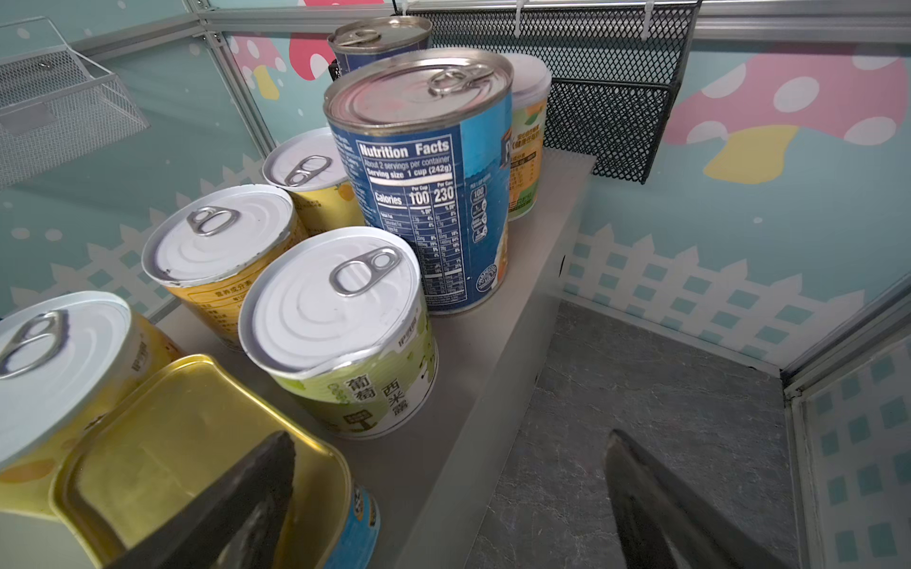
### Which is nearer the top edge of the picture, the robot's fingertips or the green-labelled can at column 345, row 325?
The green-labelled can at column 345, row 325 is closer to the top edge than the robot's fingertips.

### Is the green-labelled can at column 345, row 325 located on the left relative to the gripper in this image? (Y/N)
Y

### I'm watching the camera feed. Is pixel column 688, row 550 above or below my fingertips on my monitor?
Pixel column 688, row 550 appears below the fingertips in the picture.

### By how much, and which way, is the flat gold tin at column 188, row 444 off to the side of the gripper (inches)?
Should be 3.4in left.

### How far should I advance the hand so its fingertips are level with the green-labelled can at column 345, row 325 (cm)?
The green-labelled can at column 345, row 325: 4.0cm.

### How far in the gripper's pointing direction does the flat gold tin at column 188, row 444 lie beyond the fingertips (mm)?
12mm ahead.

